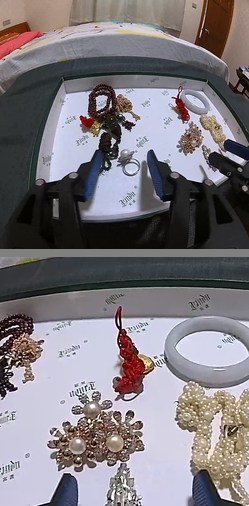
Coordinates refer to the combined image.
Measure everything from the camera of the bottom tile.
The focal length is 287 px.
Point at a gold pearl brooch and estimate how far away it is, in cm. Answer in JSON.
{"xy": [97, 439], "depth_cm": 15.0}
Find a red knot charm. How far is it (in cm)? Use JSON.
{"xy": [129, 362], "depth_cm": 18.6}
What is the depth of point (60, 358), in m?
0.220
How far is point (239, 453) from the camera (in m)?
0.137
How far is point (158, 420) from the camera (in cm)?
16.7
